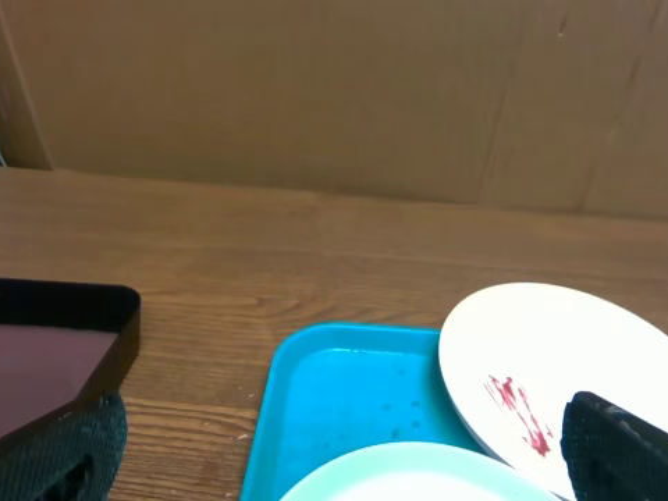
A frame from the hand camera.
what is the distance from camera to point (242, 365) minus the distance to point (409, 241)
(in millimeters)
-178
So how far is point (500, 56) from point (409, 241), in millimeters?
237
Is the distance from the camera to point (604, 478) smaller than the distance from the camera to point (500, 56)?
Yep
